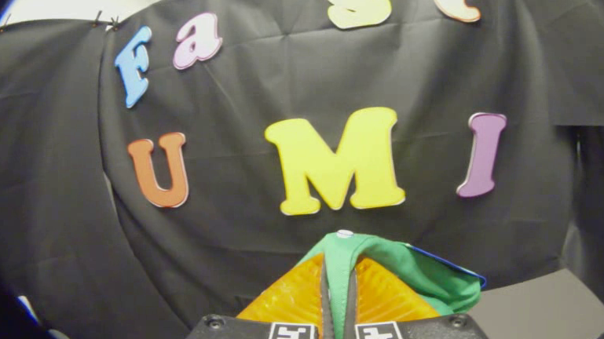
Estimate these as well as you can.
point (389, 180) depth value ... 65.7 centimetres.
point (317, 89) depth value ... 65.4 centimetres.
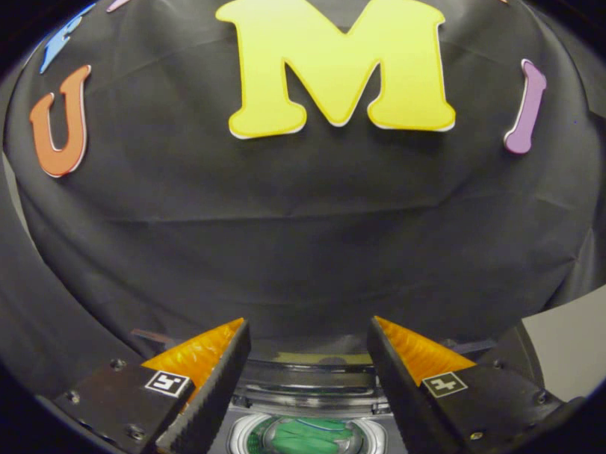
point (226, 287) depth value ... 56.0 centimetres.
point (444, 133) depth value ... 34.6 centimetres.
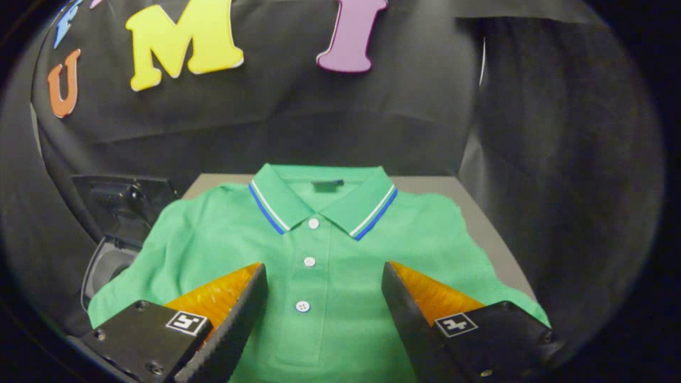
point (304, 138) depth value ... 61.7 centimetres.
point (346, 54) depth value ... 47.5 centimetres.
